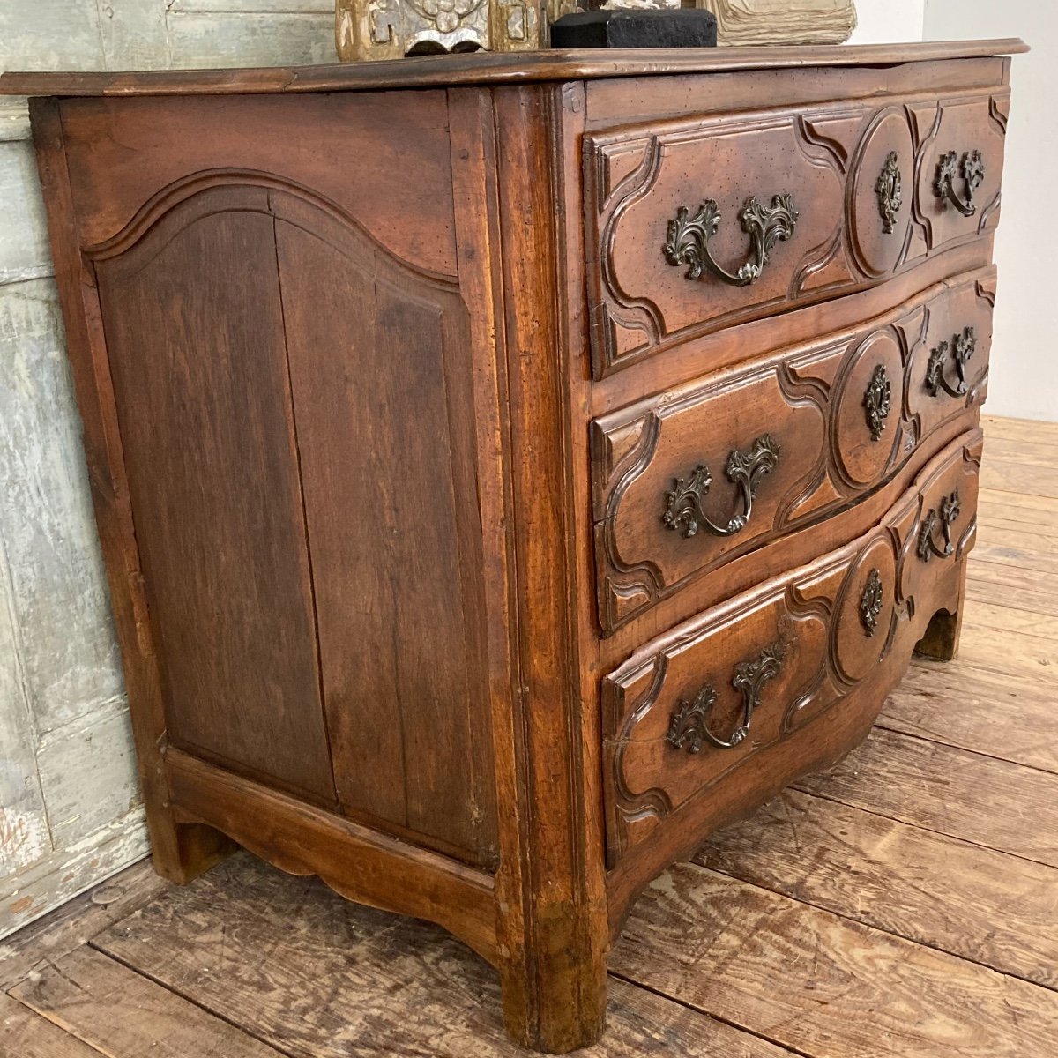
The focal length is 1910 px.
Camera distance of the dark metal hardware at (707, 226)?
The estimated depth of the dark metal hardware at (707, 226) from the camera is 1.86 m.
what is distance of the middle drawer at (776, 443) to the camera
The camera depth at the middle drawer at (776, 443) is 2.05 m.
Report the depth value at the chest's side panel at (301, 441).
Seen from the camera, the chest's side panel at (301, 441) lies at a depth of 1.97 m.
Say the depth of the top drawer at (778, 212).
The range from the camera to the top drawer at (778, 212) is 1.95 m.
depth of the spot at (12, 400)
The camera's distance to the spot at (12, 400) comes out to 2.14 m.
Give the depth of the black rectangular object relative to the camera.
From the lens, the black rectangular object is about 1.89 m away.
